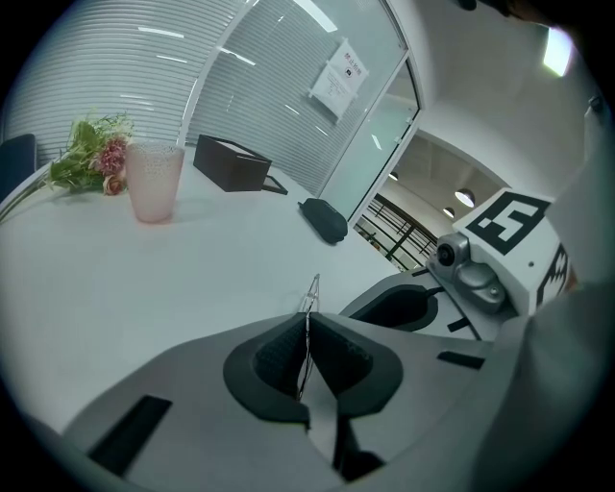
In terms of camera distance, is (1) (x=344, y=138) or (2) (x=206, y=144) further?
(1) (x=344, y=138)

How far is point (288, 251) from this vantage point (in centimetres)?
25.0

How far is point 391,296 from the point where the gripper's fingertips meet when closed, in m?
0.07

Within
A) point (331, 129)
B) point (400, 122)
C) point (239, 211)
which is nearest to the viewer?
point (239, 211)

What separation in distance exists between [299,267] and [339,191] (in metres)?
1.44

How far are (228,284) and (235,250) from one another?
0.06 meters

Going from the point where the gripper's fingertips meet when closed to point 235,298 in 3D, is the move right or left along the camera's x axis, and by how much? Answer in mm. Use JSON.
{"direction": "left", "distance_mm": 83}

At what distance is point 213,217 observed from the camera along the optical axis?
22.2cm

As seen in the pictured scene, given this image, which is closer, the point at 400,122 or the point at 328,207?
the point at 328,207

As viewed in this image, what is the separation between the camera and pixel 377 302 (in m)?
0.12

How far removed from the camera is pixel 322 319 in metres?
0.10

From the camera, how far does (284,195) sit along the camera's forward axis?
1.582ft

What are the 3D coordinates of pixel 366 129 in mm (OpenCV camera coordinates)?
(546, -1034, 1054)

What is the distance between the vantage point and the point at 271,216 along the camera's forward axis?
319 millimetres

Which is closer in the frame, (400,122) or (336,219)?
(336,219)

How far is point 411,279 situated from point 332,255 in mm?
199

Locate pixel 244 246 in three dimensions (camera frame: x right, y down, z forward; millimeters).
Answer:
(-92, 5, 208)

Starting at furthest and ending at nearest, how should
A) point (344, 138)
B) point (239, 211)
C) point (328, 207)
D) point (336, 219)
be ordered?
point (344, 138) > point (328, 207) > point (336, 219) > point (239, 211)

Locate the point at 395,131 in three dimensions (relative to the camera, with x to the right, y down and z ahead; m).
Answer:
(1.095, -1.381, 1.346)

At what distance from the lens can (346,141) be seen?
3.416ft

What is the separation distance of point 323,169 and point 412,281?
3.962ft

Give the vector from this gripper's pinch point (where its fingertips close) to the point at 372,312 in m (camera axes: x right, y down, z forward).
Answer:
(0.051, 0.008, 0.005)

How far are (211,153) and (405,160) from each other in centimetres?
526.1

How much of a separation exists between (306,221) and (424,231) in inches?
77.30

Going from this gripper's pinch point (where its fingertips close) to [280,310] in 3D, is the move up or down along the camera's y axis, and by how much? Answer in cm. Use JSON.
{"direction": "down", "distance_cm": 2.4}

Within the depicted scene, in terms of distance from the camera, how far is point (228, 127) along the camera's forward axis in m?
0.54

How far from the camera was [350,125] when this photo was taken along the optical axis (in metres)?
0.93
